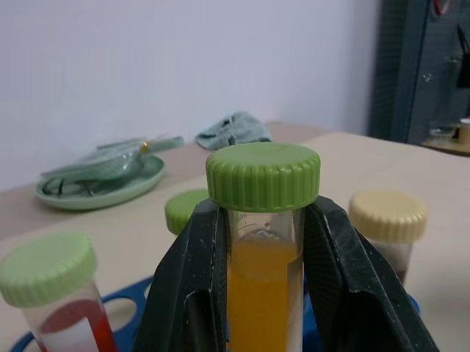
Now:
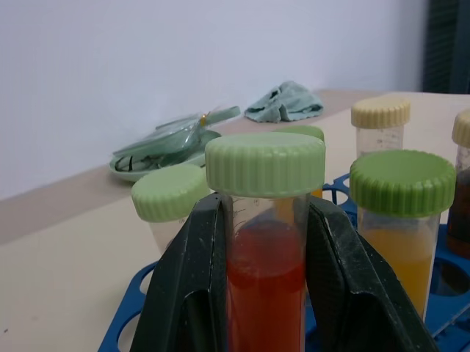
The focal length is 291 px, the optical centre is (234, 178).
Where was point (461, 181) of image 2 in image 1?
hidden
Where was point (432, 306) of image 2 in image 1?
out of view
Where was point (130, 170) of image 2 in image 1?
[59, 194]
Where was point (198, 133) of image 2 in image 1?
[139, 160]
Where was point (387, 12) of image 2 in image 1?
[339, 56]
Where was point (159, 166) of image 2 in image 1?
[92, 192]
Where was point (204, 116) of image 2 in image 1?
[146, 144]
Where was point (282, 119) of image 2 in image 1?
hidden
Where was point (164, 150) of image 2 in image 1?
[99, 176]
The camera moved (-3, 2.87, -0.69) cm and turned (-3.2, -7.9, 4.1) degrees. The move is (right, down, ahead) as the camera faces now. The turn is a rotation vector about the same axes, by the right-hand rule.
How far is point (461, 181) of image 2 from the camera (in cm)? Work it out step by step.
Match in image 1: hidden, so can't triangulate
Depth by eye ≈ 14.0 cm
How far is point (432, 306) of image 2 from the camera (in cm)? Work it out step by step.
Match in image 1: out of view, so can't triangulate
Depth by eye ≈ 13.0 cm
